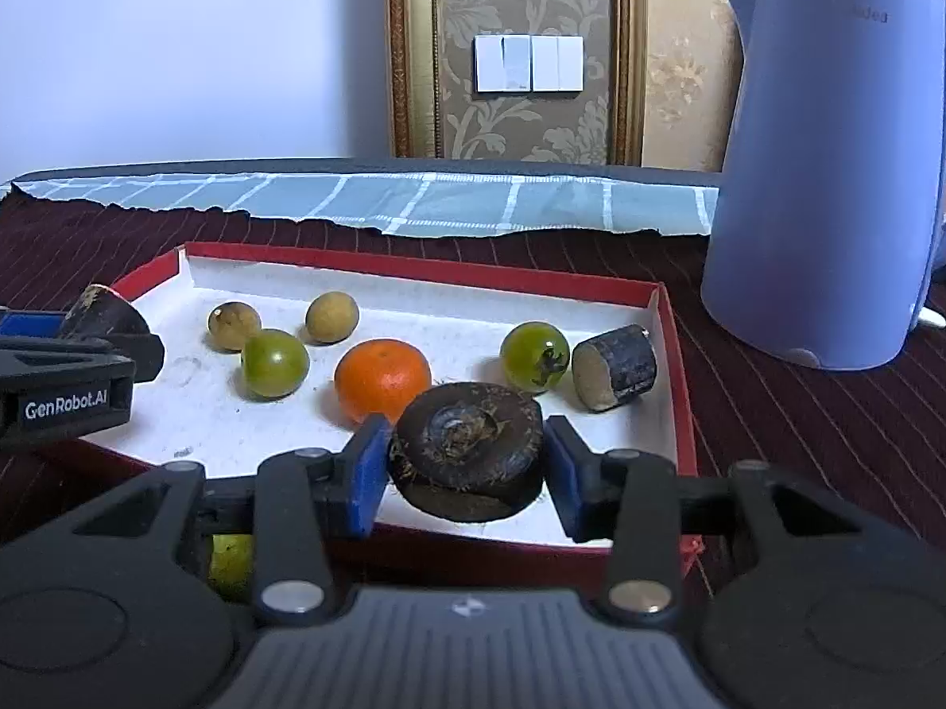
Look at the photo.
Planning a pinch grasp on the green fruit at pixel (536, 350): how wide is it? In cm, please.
About 3.3 centimetres across.
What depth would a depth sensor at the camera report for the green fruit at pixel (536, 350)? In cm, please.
Somewhere near 27.0 centimetres.
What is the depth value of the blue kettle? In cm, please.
I'd estimate 27.3 centimetres.
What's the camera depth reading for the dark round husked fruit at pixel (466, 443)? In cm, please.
12.7 centimetres from the camera.
